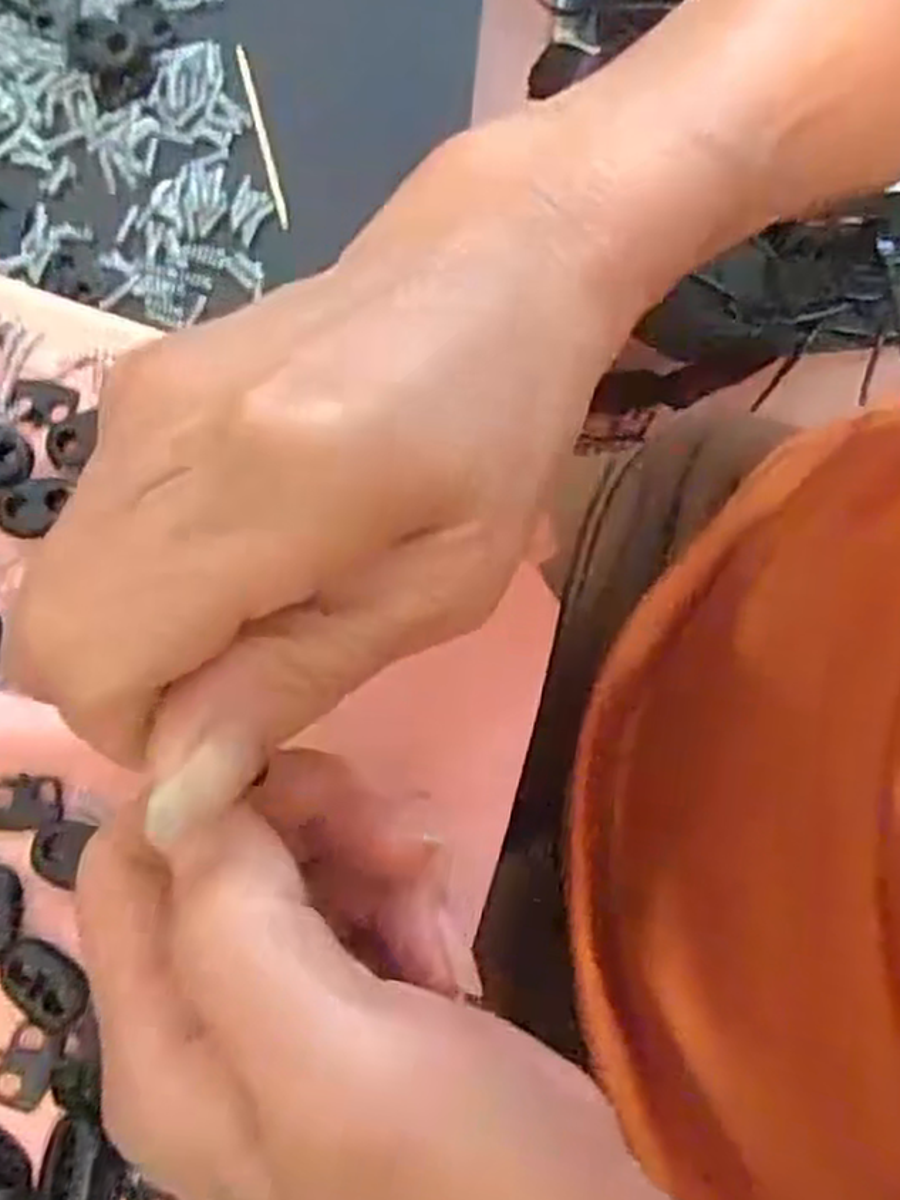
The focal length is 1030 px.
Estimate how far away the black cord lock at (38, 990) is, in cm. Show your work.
Opposite edges: (7, 950), (80, 1016)
Real size ~ 2.2 cm
Size in pixels = sqrt((80 - 7)**2 + (1016 - 950)**2) = 98 px
Depth = focal length * real size / size in pixels = 1030 * 2.2 / 98 = 23.1 cm
